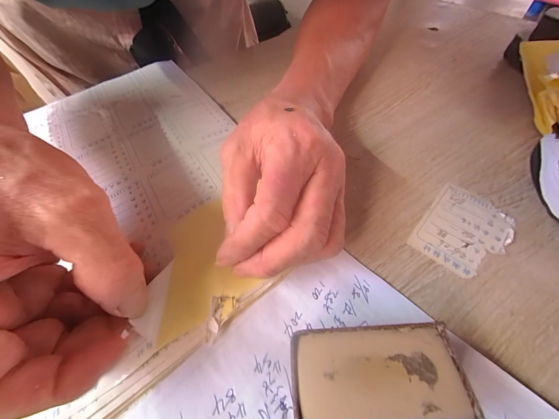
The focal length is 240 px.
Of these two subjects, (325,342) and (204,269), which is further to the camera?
(204,269)

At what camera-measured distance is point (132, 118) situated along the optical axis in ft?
0.859

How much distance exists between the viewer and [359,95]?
0.868ft

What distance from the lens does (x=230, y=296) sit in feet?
0.475

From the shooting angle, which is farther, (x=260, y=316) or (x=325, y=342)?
(x=260, y=316)

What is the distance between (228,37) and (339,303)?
0.498 m

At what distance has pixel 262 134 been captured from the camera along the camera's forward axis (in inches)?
5.67

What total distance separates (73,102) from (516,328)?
1.495ft

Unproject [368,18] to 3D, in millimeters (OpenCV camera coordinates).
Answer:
(95, -204, 254)

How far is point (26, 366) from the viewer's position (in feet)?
0.293

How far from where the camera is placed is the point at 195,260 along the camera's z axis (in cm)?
15.5

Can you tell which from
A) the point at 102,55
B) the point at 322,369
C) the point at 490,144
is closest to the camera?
the point at 322,369

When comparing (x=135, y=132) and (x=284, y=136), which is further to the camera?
(x=135, y=132)

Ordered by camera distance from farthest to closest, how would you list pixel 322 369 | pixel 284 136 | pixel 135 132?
pixel 135 132 → pixel 284 136 → pixel 322 369

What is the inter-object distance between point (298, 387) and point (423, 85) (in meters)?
0.315

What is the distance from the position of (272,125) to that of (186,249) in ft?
0.317

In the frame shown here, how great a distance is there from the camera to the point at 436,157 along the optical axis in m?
0.207

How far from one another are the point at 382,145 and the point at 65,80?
0.495m

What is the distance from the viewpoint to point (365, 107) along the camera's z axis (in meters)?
0.253

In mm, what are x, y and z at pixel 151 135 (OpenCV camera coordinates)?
(-130, -76, 243)

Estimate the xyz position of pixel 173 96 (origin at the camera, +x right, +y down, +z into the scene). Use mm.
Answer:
(-122, -131, 276)

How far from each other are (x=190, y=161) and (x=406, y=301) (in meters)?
0.194

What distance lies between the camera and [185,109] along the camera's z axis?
0.851ft
